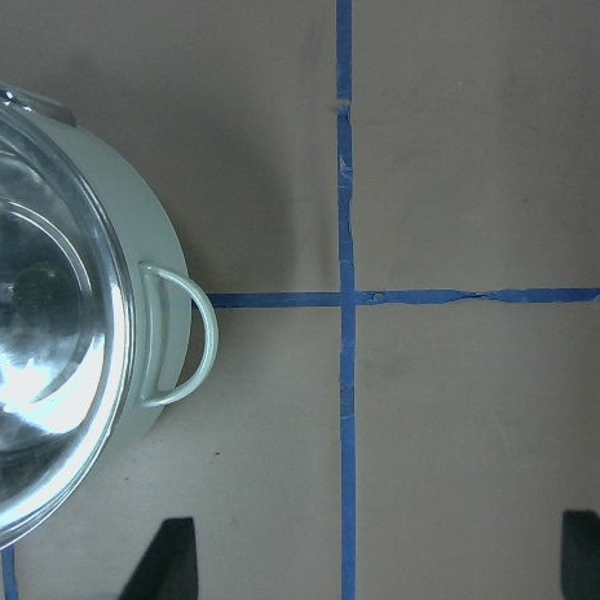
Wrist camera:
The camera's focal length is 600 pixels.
Measured left/right from the fingertips, the pot at pixel x=153, y=259 sits 10.5 centimetres to the left.
The gripper's remaining advance to be level with the pot at pixel x=153, y=259 is 16.3 centimetres.
In the gripper's camera frame, the direction toward the pot at pixel x=153, y=259 is up.
